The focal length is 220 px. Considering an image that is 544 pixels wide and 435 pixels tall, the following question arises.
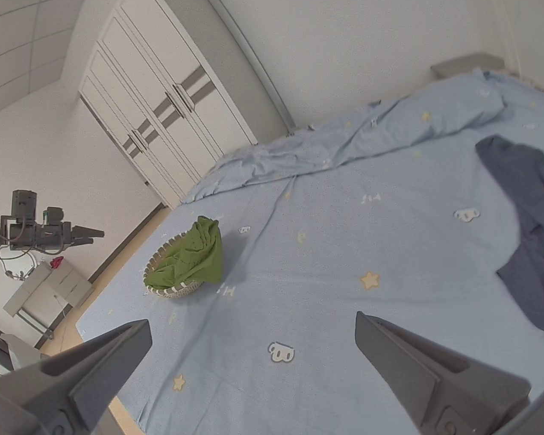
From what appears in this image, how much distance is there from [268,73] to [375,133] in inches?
50.75

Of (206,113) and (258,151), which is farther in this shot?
(206,113)

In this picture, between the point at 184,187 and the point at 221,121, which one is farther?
the point at 184,187

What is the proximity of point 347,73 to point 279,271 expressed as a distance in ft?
5.046

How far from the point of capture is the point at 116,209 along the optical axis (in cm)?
290.1

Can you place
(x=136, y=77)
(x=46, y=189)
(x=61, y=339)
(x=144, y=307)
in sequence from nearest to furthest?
(x=144, y=307) → (x=136, y=77) → (x=61, y=339) → (x=46, y=189)

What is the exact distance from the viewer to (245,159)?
1.105 m

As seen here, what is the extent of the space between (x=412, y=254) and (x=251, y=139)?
1.333 m

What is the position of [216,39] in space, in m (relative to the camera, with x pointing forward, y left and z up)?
(1.260, 0.358, 1.248)

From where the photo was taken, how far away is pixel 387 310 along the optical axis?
32.1 centimetres

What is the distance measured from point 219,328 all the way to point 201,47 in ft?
5.013

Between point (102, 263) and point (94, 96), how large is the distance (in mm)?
2363

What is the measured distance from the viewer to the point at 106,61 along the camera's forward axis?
1.329 m

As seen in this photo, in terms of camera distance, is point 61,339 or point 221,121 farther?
point 61,339

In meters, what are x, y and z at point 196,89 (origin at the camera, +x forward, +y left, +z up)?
(1.337, 0.506, 0.885)

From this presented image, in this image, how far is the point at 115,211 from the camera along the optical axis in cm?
288.3

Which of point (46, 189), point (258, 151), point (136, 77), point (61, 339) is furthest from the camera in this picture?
point (46, 189)

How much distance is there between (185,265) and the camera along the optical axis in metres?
0.535

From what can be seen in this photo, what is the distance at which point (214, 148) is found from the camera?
165.3 cm

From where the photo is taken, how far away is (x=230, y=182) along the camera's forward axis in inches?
43.05

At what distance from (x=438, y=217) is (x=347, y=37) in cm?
147.0

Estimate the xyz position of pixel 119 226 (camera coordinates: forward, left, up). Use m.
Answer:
(2.948, 2.339, -0.145)

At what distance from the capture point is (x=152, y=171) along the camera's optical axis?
7.136ft
